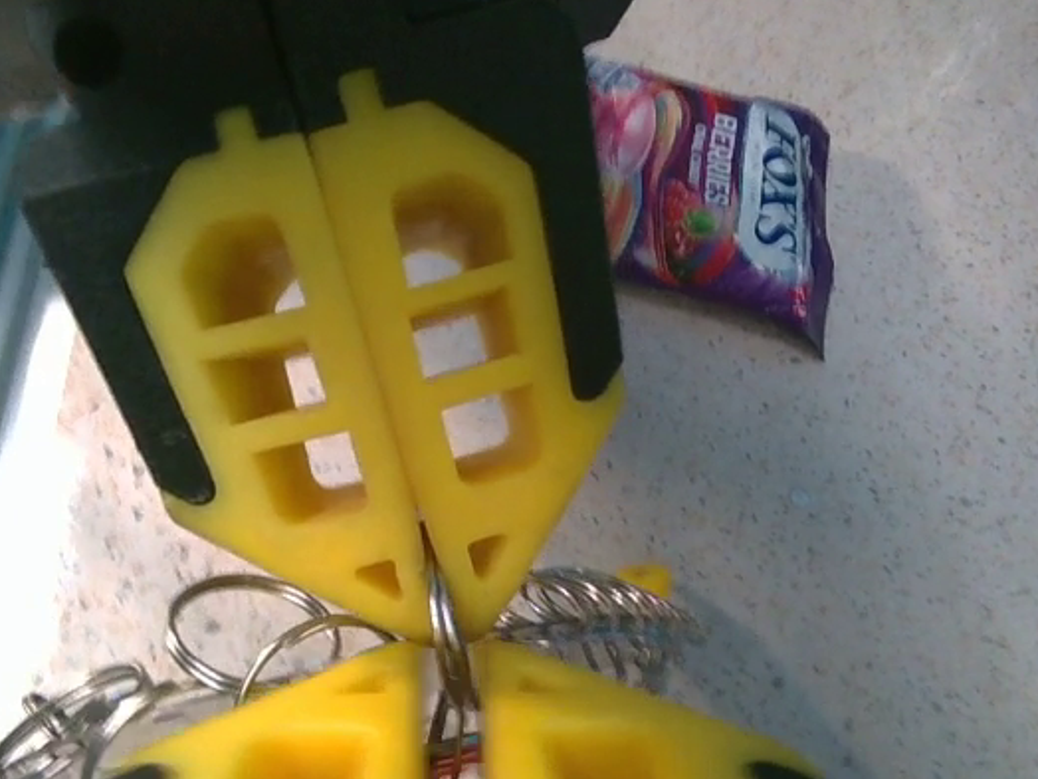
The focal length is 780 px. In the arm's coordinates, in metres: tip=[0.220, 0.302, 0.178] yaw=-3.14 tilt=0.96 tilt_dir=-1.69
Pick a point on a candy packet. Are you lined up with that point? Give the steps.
Candy packet: at (712, 177)
Spot straight below the gripper: (451, 683)
Offset right in the picture: about 0.139 m
Offset up in the picture: about 0.226 m
Picture right, in the arm's axes = (cos(yaw), sin(yaw)) = (cos(-3.14), sin(-3.14)) = (-1.000, -0.002)
Picture up, in the arm's axes = (-sin(yaw), cos(yaw)) = (0.002, -1.000)
Move = offset right * picture right + offset up * picture up = 0.139 * (-1.000, -0.002) + 0.226 * (0.002, -1.000) = (-0.139, -0.226) m
Goal = tip + move = (0.220, 0.302) + (-0.139, -0.226) = (0.081, 0.076) m
Distance to move = sqrt((-0.139)^2 + (-0.226)^2) = 0.265 m
Lined up (within 0.02 m)? 0.265 >= 0.02, so no
